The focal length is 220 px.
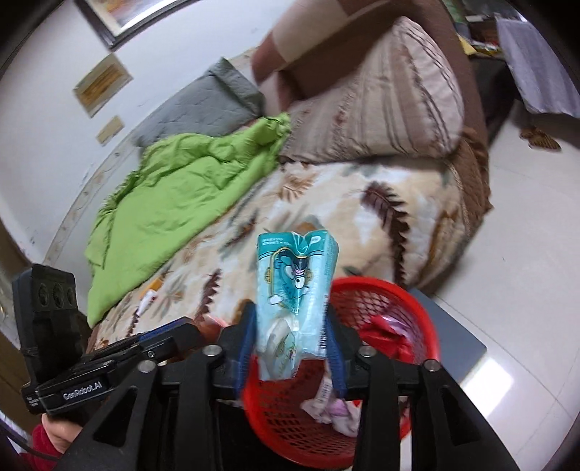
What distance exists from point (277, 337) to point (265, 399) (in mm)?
175

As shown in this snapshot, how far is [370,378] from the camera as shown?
62mm

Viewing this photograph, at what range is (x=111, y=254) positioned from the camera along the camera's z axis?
0.76m

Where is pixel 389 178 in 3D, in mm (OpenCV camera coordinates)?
(181, -127, 348)

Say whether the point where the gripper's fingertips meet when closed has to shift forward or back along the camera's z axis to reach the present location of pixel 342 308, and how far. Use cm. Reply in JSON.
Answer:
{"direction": "forward", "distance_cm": 14.1}

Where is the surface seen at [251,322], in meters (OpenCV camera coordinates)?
(-0.017, 0.035, 0.103)

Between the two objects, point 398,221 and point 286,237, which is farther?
point 398,221

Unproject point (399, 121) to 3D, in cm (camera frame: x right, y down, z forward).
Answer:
(19.2, -21.8, 29.5)

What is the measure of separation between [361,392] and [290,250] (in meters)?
0.09

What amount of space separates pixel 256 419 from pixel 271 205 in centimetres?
46.8

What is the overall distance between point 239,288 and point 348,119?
16.98 inches

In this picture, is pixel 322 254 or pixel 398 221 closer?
pixel 322 254

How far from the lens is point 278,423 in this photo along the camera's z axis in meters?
0.20

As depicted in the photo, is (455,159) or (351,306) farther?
(455,159)

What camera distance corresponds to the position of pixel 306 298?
0.11m

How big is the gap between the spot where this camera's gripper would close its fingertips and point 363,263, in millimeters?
199

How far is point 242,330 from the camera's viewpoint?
96 mm

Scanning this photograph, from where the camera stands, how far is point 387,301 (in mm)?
222

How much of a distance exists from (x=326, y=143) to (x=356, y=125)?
12.0 centimetres

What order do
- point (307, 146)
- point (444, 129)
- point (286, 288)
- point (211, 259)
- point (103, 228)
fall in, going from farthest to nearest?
point (103, 228) > point (307, 146) > point (211, 259) > point (444, 129) > point (286, 288)

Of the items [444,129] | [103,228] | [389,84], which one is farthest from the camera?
[103,228]

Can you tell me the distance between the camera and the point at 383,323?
0.750 ft

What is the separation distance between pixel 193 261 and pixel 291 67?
0.84 m

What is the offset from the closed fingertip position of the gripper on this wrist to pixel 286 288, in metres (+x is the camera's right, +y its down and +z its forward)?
(-0.001, -0.016, -0.012)

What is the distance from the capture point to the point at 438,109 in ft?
0.79

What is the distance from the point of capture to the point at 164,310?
501mm

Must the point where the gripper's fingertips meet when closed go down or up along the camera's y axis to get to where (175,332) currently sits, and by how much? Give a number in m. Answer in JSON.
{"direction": "down", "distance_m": 0.022}
